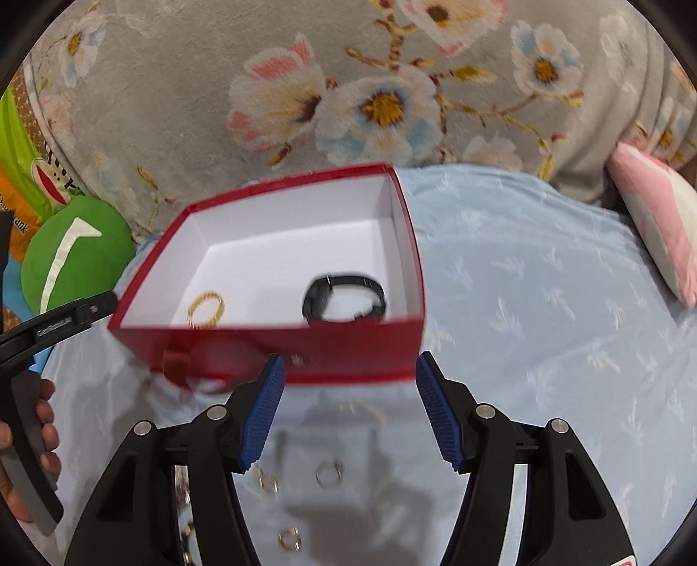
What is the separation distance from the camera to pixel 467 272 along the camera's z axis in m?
0.315

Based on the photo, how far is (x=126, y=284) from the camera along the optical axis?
1.391 feet

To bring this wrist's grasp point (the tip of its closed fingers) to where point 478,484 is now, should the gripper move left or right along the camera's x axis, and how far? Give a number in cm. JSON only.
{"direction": "right", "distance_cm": 2.9}

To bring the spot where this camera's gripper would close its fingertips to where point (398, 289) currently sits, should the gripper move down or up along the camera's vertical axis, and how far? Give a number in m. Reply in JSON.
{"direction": "up", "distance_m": 0.040}

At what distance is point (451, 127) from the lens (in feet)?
1.266

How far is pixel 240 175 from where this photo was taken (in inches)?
17.83

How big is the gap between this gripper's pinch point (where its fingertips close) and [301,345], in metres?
0.070

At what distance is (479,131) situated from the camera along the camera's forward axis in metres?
0.379

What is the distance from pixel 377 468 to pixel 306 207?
337mm

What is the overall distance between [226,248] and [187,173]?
19.5 cm

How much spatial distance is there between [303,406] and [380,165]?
29.7 centimetres

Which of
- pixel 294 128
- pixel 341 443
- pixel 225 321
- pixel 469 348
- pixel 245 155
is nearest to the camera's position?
pixel 341 443

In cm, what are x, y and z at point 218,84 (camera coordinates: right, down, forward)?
(-20.5, -32.6, 29.0)

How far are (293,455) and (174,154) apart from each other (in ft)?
1.716

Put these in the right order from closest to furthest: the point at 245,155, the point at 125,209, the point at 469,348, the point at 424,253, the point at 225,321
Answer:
the point at 469,348 → the point at 225,321 → the point at 424,253 → the point at 245,155 → the point at 125,209

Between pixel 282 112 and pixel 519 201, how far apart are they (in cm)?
41.2

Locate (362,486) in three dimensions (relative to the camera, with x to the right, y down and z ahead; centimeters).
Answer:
(0.9, 14.7, 16.7)

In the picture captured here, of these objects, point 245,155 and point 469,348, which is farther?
point 245,155

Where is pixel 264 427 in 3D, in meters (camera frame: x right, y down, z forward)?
(-0.029, 0.046, 0.080)

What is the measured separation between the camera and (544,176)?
1.271 ft

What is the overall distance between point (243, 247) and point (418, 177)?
0.307 metres

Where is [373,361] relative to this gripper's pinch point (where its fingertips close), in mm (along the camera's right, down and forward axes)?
(18, 17, 77)

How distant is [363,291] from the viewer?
0.988 feet

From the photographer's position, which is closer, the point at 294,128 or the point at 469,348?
the point at 469,348

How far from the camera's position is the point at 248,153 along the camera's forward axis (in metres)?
0.414

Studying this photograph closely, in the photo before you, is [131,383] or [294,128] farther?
[294,128]

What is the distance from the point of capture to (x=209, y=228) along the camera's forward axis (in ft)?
1.308
